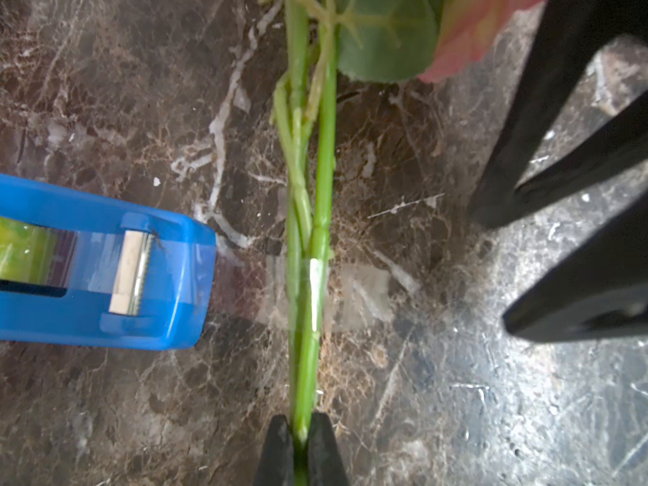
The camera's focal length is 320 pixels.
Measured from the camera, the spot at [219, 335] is 135 millimetres away.
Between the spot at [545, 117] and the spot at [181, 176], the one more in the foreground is the spot at [545, 117].
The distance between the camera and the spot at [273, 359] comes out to 134 millimetres.
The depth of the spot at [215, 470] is 126 millimetres.
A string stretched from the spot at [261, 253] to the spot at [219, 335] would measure 38 millimetres.
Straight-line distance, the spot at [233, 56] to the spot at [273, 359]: 139 millimetres.
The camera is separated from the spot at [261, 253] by 142 millimetres.
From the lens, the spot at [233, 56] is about 160 millimetres away.
